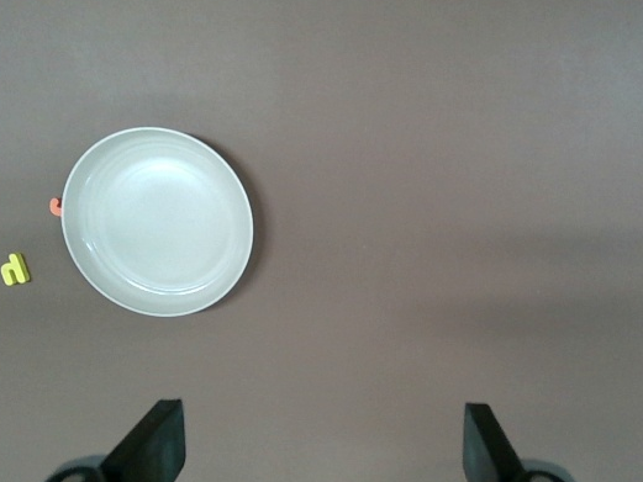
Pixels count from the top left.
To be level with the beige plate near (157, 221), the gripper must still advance 35.5cm.
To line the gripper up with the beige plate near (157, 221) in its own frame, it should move 20.3cm to the left and 3.9cm up.
